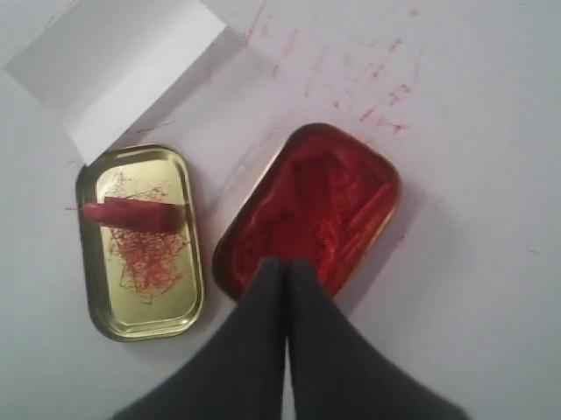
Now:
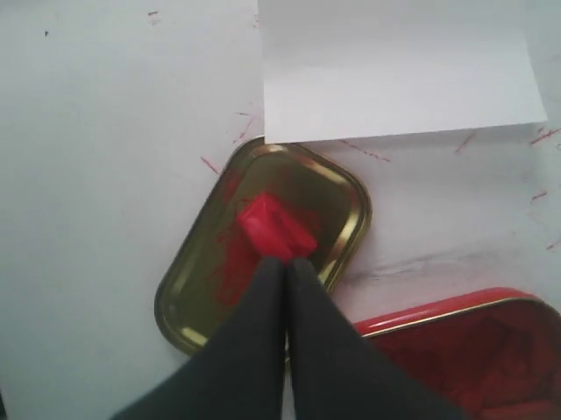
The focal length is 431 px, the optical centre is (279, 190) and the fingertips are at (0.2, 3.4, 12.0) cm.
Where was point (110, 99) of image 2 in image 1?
out of view
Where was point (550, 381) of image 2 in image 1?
[370, 168]
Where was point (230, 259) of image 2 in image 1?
[125, 258]
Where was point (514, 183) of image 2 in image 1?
[256, 74]
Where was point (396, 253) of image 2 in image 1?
[222, 171]
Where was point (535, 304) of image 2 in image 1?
[309, 129]
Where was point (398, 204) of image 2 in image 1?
[199, 141]
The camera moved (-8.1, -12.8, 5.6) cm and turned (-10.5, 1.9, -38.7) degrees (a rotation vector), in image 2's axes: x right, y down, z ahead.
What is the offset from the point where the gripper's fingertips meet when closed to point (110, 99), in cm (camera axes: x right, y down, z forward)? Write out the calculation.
Same point in image 1: out of view, so can't triangulate
Depth by eye ~ 25.5 cm
Right of the camera = (x - centre x) * depth / focal length = (110 - 279) * 25.5 / 431 = -10.0 cm
Down from the camera = (y - centre y) * depth / focal length = (99 - 190) * 25.5 / 431 = -5.4 cm
Offset = (right, down, depth) - fingertips = (-10.0, -5.4, 25.5) - (0.2, 3.4, 12.0) = (-10.2, -8.8, 13.5) cm
Between the fingers? no
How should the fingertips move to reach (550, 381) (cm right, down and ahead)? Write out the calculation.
Same point in image 1: (370, 168)
Lens distortion: small
Without the rotation = (370, 168) rotated by (10.5, -1.9, 38.7) degrees = (377, 152)
Shift in y = 152 - 381 = -229 px
Pixels from centre = 152 - 190 = -38 px
Depth = (focal length * move down - pixels from centre * move ahead) / shift = (431 * (-12.8) - (-38) * 5.6) / (-229) = (-5516.8 - (-212.8)) / (-229) = -5304 / (-229) = 23.2 cm
Right of the camera = (x - centre x) * depth / focal length = (550 - 279) * 23.2 / 431 = 14.6 cm
Down from the camera = (y - centre y) * depth / focal length = (381 - 190) * 23.2 / 431 = 10.3 cm
Offset = (right, down, depth) - fingertips = (14.6, 10.3, 23.2) - (0.2, 3.4, 12.0) = (14.4, 6.9, 11.2) cm
Between the fingers? no
